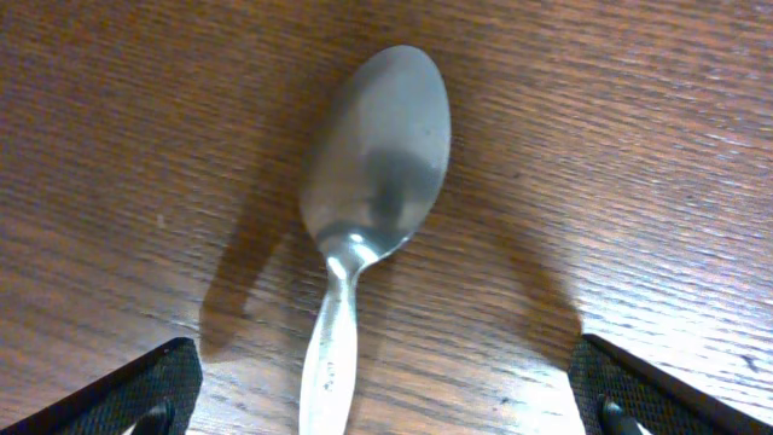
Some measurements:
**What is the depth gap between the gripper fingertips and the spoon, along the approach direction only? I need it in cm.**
~0.5 centimetres

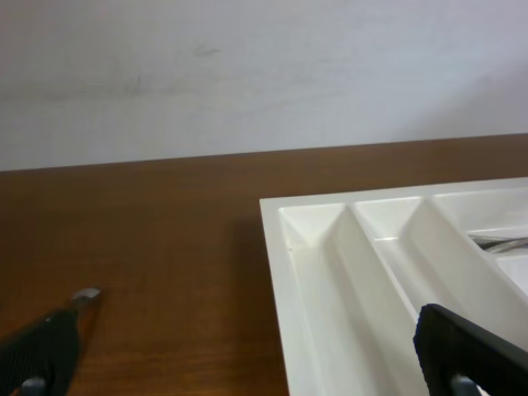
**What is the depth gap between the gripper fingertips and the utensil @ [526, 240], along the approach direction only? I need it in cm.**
~24.1 centimetres

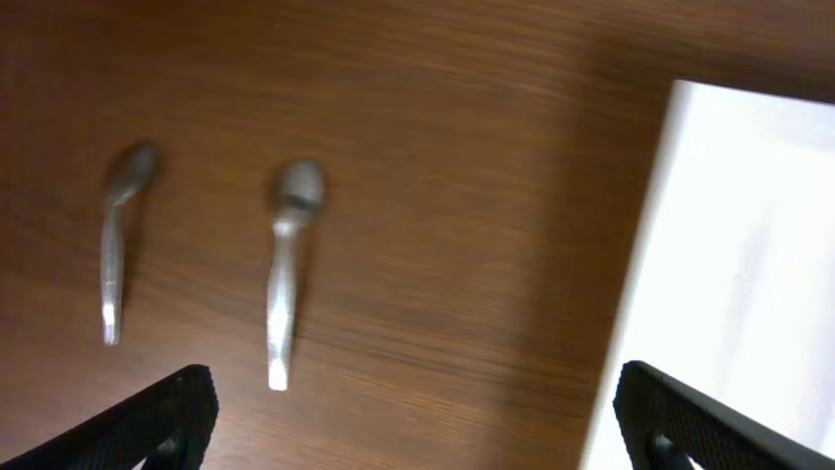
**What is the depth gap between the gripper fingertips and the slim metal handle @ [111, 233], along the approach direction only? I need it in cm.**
~17.0 centimetres

